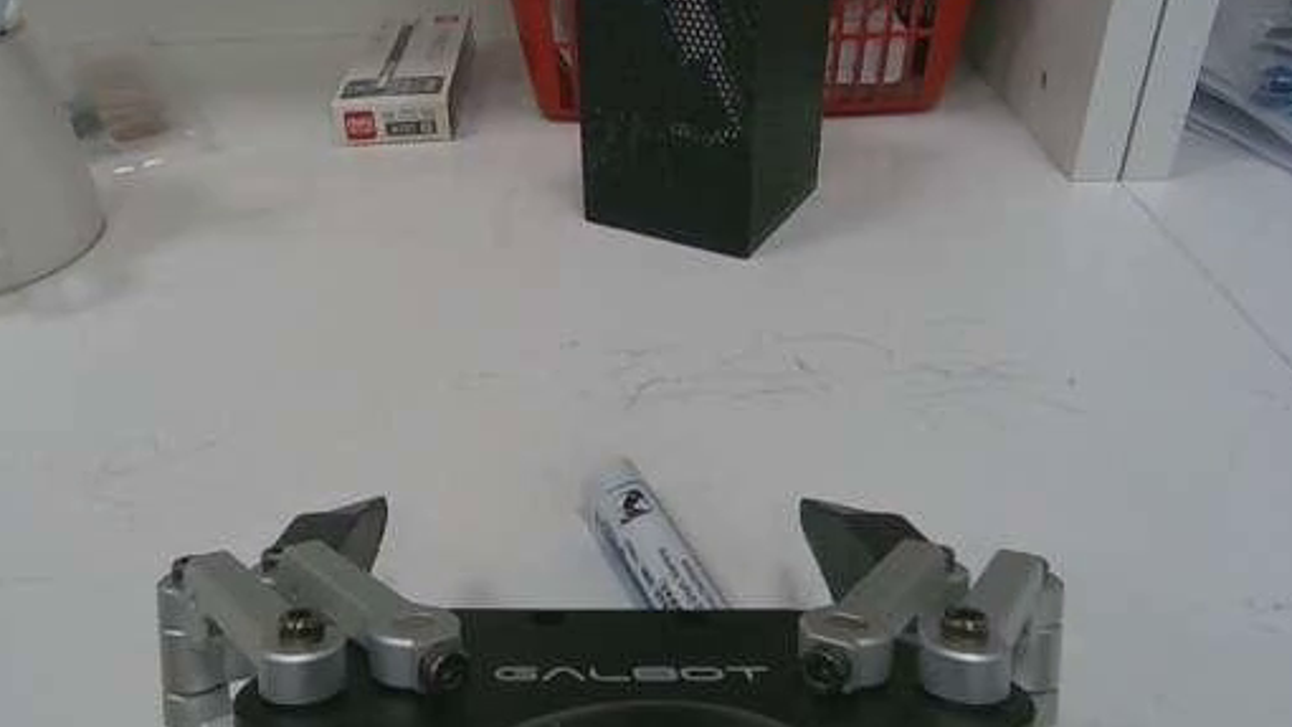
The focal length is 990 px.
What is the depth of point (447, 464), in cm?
28.0
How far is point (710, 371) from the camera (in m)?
0.310
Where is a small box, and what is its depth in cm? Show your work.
Pixel: (399, 87)
Edges: (345, 78), (459, 78)
Size in pixels = 459 − 345 = 114 px
Actual size ≈ 5.9 cm
Depth = focal length × actual size / size in pixels = 990 × 5.9 / 114 = 51.2 cm
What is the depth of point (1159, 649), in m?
0.213
